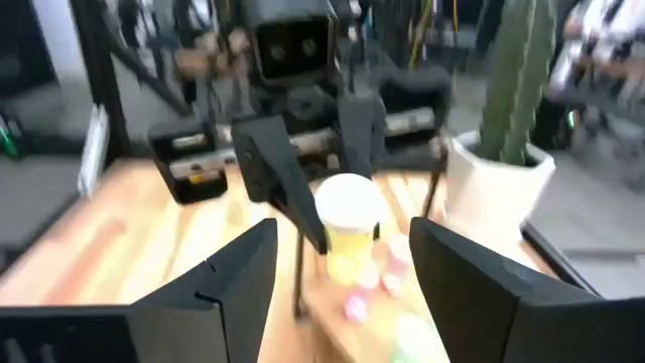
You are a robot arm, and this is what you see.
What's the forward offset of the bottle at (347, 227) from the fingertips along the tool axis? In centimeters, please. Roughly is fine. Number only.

1

